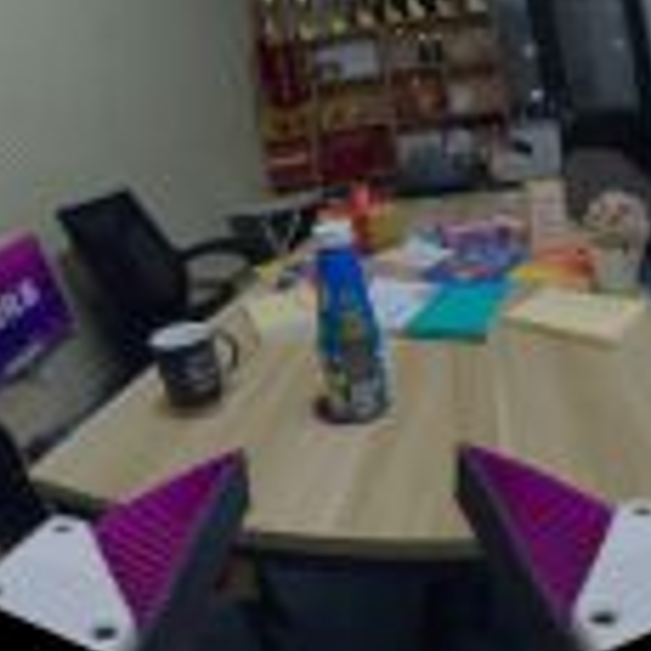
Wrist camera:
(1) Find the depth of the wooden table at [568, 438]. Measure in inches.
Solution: 17.2 in
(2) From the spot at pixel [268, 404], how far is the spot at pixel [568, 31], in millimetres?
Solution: 3800 mm
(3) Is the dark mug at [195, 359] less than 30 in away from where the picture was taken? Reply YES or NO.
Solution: YES
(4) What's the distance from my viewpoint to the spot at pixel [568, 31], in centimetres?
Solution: 294.7 cm
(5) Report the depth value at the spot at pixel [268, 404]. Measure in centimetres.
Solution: 62.5 cm
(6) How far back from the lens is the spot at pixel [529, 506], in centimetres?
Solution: 11.0 cm
